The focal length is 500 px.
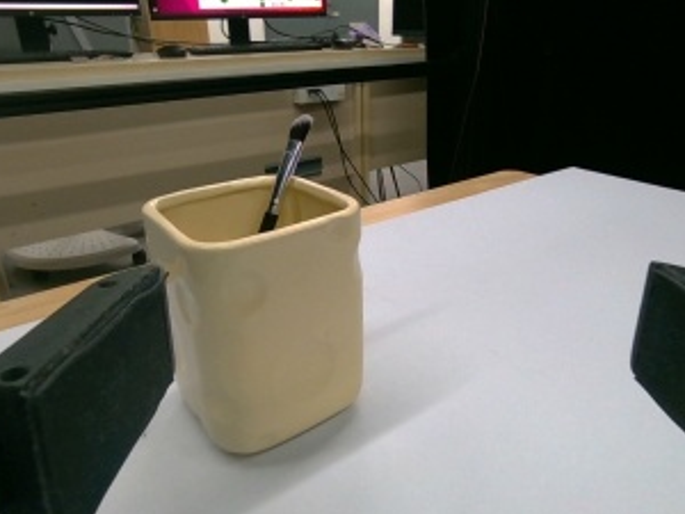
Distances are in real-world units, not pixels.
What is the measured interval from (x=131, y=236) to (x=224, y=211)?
1823mm

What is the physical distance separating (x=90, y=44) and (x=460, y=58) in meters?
1.358

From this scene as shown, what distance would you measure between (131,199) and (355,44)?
95.4 centimetres

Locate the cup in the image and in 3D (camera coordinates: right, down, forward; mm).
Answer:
[256,316], at (-34, 24, 200)

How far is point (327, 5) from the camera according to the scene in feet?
5.907

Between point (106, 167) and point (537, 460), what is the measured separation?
1357 millimetres

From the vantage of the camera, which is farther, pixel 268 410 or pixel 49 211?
pixel 49 211

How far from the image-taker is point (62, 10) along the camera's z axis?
1.454 meters

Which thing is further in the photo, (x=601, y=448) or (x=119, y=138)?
(x=119, y=138)

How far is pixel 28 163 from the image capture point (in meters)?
1.216

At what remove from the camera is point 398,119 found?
181.8 centimetres

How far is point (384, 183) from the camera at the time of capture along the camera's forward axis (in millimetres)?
2010

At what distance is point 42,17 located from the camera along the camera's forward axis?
4.840 feet

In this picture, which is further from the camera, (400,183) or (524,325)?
(400,183)

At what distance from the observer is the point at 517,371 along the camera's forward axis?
0.283 m

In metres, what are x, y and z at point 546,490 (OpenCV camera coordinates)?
(0.087, 0.099, 0.210)

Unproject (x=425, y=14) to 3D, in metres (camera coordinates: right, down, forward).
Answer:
(0.237, -0.686, 1.389)

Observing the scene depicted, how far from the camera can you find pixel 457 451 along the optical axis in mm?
231
